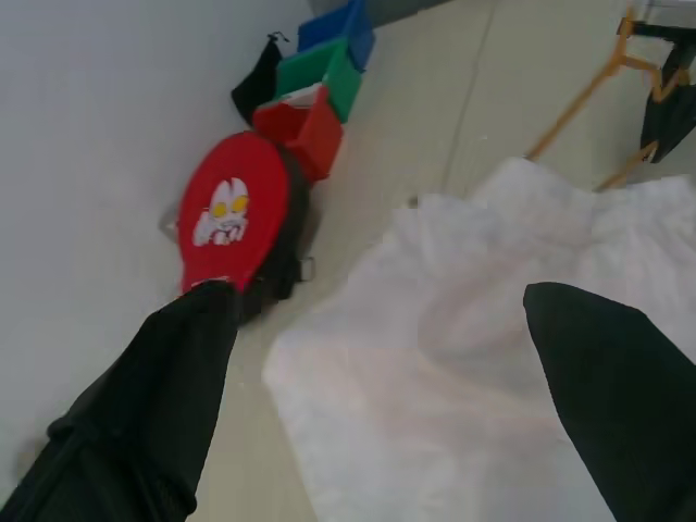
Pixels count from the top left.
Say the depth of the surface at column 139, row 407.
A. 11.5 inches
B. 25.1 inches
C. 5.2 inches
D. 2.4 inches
D
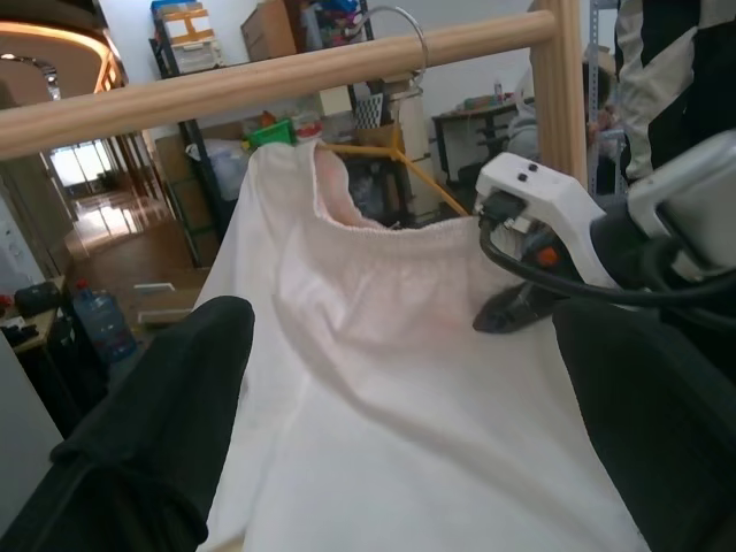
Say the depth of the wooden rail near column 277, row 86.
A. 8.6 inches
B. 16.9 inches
B
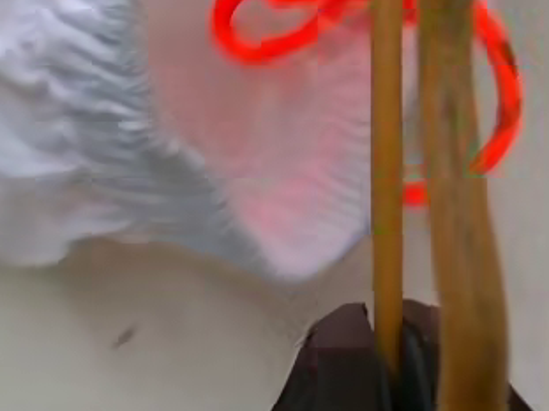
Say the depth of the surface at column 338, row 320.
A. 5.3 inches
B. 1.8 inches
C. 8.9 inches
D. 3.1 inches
D
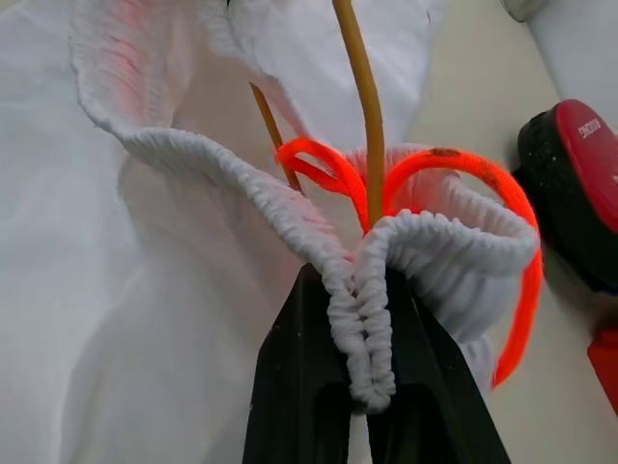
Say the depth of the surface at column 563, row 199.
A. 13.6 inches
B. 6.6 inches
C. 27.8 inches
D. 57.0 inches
A
